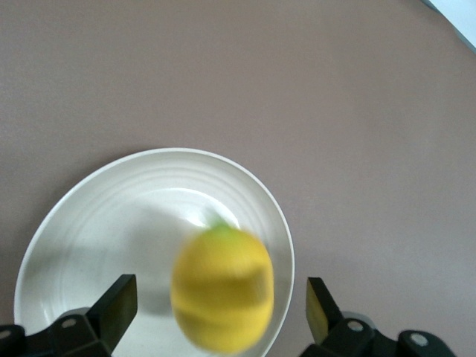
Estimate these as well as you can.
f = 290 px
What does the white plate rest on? A plain greyish-brown surface
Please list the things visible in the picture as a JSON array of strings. ["white plate", "yellow lemon-like object", "two dark gripper fingers", "greyish-brown surface", "pale object at the top right corner"]
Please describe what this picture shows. The picture shows a blurred, yellow, lemon-like object with a green tip over a round white plate on a plain greyish-brown surface, with two dark gripper fingers at the bottom edge.
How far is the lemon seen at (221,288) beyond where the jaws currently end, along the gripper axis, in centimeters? Approximately 0.6 cm
